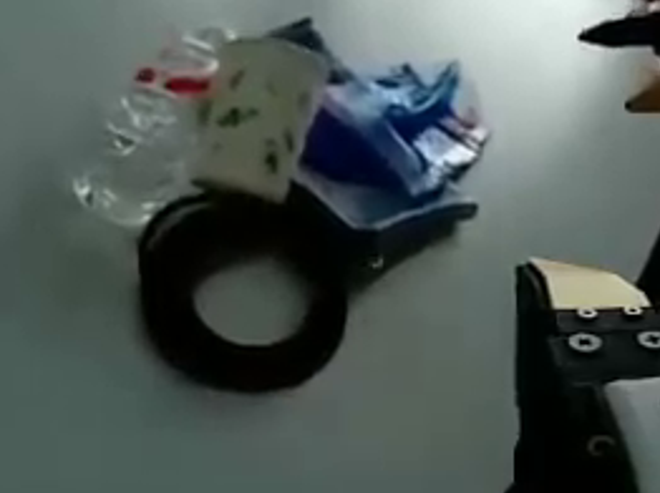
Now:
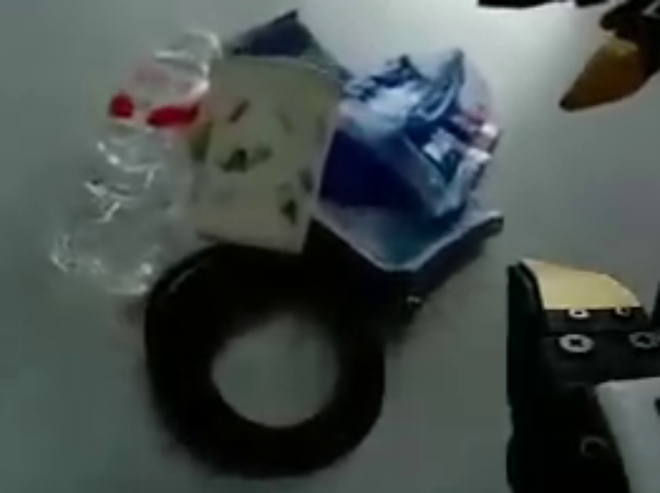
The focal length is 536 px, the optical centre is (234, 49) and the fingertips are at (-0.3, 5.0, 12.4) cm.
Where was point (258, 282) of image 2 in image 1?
[243, 227]
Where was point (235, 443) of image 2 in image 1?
[207, 353]
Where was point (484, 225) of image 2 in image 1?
[456, 207]
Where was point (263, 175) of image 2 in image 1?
[250, 130]
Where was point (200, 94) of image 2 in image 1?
[212, 71]
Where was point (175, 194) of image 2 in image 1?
[181, 151]
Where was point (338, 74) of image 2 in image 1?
[340, 70]
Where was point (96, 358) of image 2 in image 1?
[95, 278]
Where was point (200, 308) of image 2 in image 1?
[191, 241]
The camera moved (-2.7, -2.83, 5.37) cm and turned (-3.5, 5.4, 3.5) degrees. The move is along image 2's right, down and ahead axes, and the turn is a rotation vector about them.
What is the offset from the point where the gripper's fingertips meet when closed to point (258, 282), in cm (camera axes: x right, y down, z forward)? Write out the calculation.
Same point in image 1: (243, 227)
Lens distortion: too large to triangulate
Depth by eye ≈ 23.5 cm
Right of the camera ≈ 1.1 cm
Down from the camera ≈ 11.0 cm
From the fingertips = (right, down, depth) - fingertips = (1.1, 11.0, 23.5) - (-0.3, 5.0, 12.4) = (1.4, 6.0, 11.1) cm
Between the fingers? no
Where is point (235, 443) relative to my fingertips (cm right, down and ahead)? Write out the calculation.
Same point in image 1: (207, 353)
Lens distortion: too large to triangulate
Depth by eye ≈ 16.8 cm
Right of the camera ≈ 0.0 cm
Down from the camera ≈ 15.5 cm
From the fingertips = (right, down, depth) - fingertips = (0.0, 15.5, 16.8) - (-0.3, 5.0, 12.4) = (0.3, 10.5, 4.4) cm
Between the fingers? no
